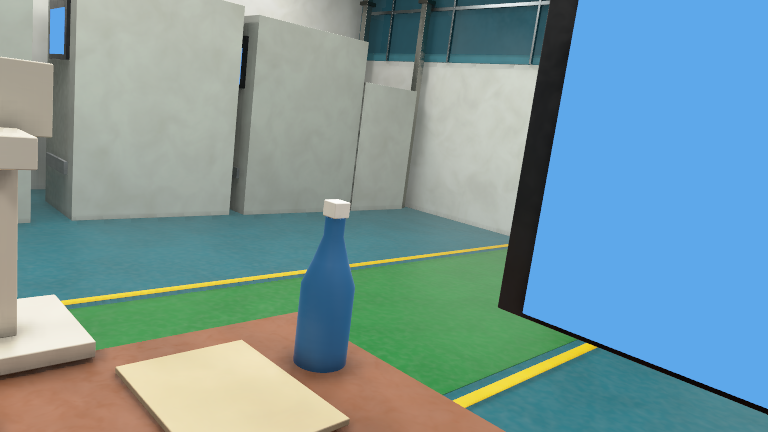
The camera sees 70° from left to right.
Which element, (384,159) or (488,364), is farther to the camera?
(384,159)

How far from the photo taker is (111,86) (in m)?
4.592

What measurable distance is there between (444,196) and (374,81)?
2109 millimetres

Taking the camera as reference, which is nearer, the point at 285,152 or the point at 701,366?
the point at 701,366

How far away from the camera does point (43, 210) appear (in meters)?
4.824

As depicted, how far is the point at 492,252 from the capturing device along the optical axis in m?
5.409

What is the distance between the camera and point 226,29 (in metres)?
5.173

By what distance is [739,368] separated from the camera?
442 millimetres

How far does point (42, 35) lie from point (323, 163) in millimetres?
3049

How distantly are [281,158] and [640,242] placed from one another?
558.0 cm

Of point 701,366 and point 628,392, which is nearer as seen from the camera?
point 701,366

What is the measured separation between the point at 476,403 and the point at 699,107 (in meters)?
2.164

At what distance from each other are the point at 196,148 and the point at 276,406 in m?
4.871

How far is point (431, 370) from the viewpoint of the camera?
8.738 ft

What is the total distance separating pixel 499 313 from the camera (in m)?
3.624

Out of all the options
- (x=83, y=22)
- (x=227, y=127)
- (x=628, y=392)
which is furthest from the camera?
(x=227, y=127)

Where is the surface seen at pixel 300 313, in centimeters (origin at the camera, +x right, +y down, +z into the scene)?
(-13.0, 15.2, 85.6)

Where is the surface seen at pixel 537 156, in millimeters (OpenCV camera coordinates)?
(162, -63, 580)

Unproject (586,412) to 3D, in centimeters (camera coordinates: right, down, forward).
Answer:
(90.8, 88.1, 245.7)

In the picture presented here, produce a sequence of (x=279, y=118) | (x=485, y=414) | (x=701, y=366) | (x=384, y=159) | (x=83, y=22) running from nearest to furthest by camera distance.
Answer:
(x=701, y=366)
(x=485, y=414)
(x=83, y=22)
(x=279, y=118)
(x=384, y=159)

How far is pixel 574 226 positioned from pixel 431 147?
6.746 m

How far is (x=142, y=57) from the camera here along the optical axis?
15.458ft

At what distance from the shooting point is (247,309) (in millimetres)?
3137
